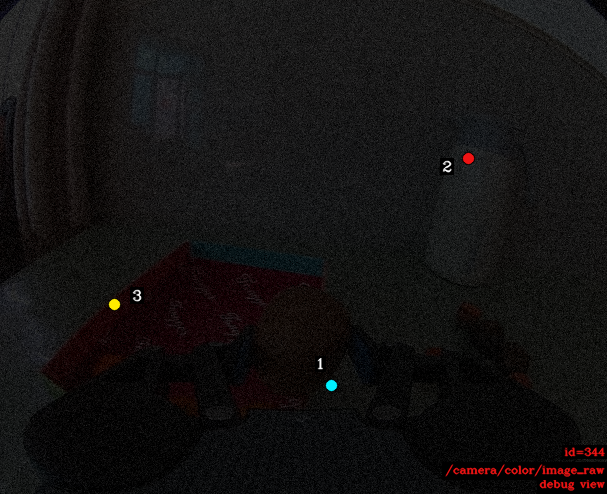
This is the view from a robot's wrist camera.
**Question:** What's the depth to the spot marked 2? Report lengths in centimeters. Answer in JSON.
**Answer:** {"answer_cm": 33.7}

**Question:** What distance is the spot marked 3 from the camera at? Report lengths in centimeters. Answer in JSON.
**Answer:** {"answer_cm": 19.3}

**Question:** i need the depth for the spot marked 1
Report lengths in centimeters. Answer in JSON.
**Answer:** {"answer_cm": 21.6}

